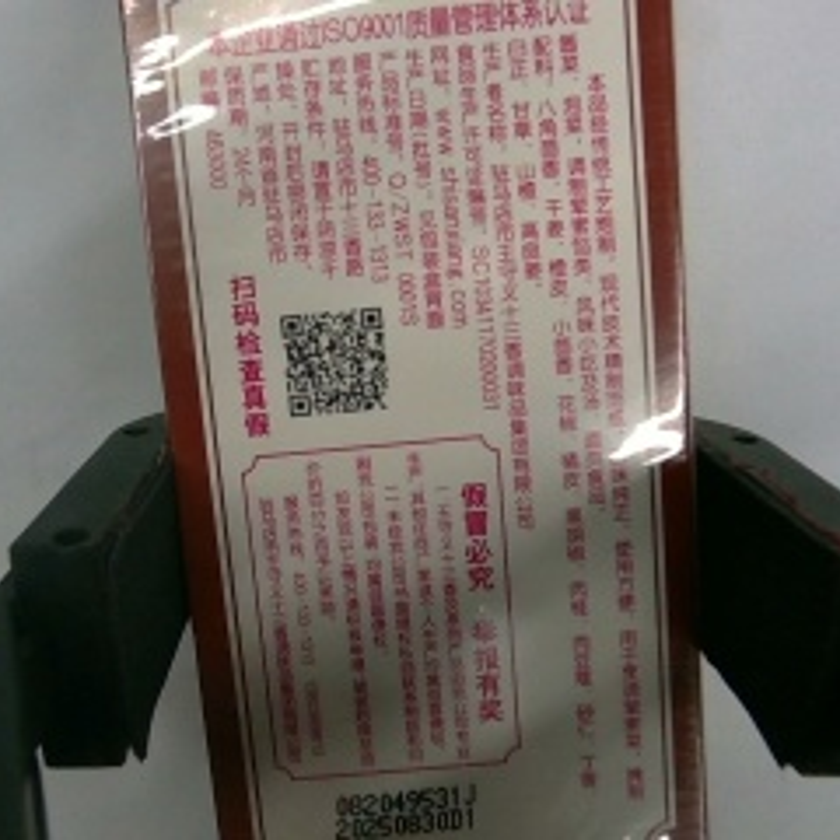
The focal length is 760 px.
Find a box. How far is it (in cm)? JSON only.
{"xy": [411, 148], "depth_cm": 7.2}
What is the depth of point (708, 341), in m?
0.109
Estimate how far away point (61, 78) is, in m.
0.106
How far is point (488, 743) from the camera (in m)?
0.079
